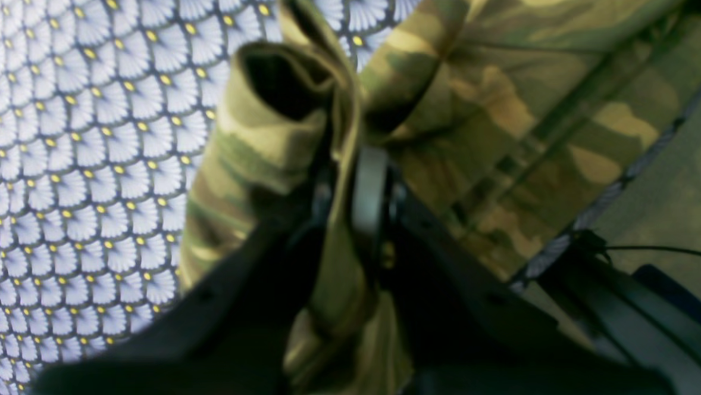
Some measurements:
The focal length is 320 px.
Weighing the spot at pixel (67, 123) against the spot at pixel (481, 27) for camera distance, the nearer is the spot at pixel (481, 27).
The range from the camera to the spot at pixel (113, 75) is 0.224 metres.
The photo places the spot at pixel (413, 5) at a depth of 0.180 metres.
In the real scene, the spot at pixel (413, 5) and the spot at pixel (152, 19) are separated by 0.168 metres, point to point.
The extra depth of the spot at pixel (30, 336) over the spot at pixel (152, 19) is 0.081 metres.
